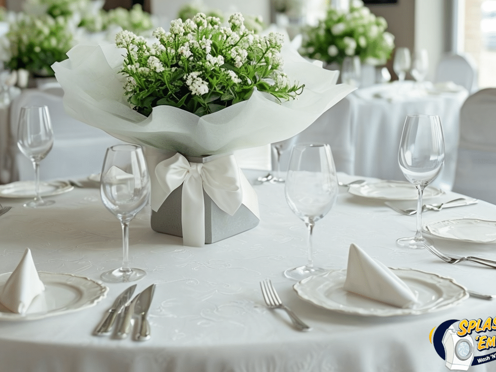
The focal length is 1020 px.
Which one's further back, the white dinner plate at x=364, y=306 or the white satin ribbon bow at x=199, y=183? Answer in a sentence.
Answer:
Out of the white dinner plate at x=364, y=306 and the white satin ribbon bow at x=199, y=183, the one further from the camera is the white satin ribbon bow.
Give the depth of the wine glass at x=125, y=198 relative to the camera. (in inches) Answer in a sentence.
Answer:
The wine glass at x=125, y=198 lies at roughly 60.8in from the camera.
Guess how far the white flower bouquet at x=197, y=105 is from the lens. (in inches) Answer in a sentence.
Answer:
The camera is separated from the white flower bouquet at x=197, y=105 by 69.2in.
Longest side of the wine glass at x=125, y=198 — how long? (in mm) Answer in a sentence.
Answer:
The actual length of the wine glass at x=125, y=198 is close to 208mm.
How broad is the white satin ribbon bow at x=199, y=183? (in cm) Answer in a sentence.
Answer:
Edge to edge, the white satin ribbon bow at x=199, y=183 spans 18.0cm.
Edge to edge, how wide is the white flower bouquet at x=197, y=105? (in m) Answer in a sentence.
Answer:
The width across the white flower bouquet at x=197, y=105 works out to 0.483m.
